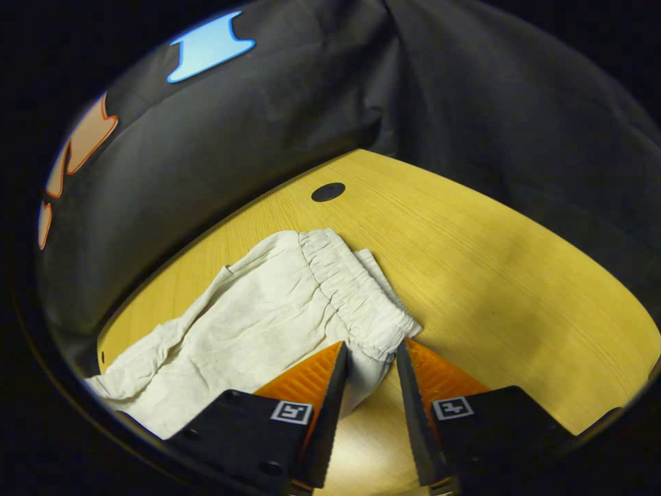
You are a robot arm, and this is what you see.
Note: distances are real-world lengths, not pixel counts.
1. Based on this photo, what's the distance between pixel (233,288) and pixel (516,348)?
26.7 centimeters
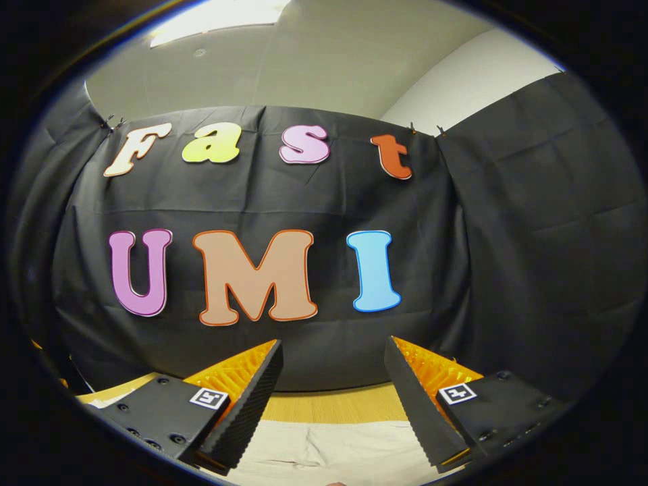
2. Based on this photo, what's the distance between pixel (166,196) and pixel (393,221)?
79.9 centimeters
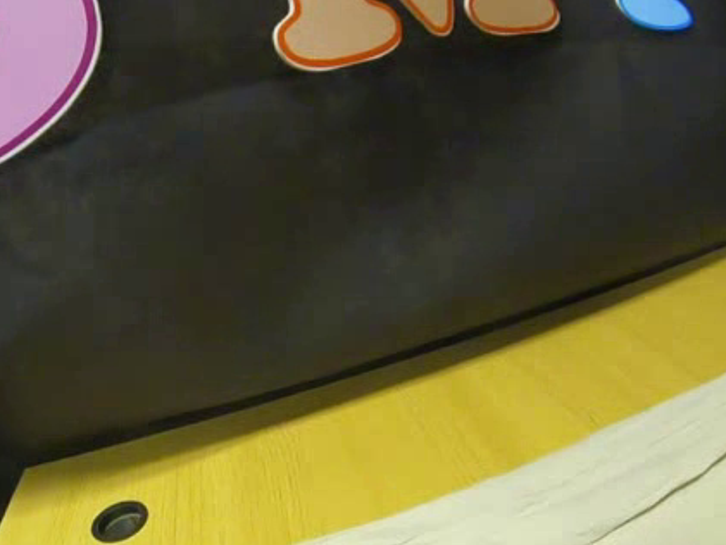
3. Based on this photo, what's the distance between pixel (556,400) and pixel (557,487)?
12.0 centimeters
